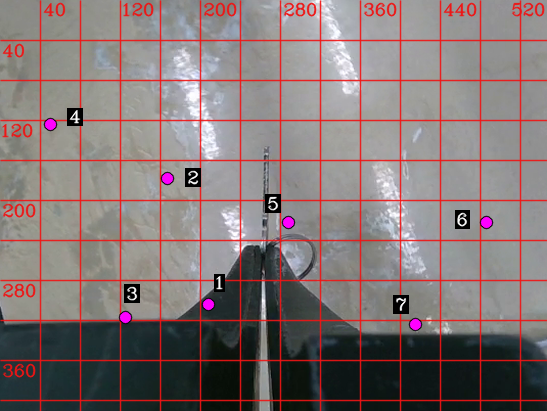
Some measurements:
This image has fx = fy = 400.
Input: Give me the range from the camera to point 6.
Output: ~0.231 m
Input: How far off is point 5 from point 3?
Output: ~0.134 m
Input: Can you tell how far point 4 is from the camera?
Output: ~0.295 m
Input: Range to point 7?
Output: ~0.238 m
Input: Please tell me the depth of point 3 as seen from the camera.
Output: ~0.278 m
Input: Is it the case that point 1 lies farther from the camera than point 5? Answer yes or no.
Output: no
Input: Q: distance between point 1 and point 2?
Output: ~0.197 m
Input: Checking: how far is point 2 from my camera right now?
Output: ~0.274 m
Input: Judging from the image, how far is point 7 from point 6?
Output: ~0.072 m
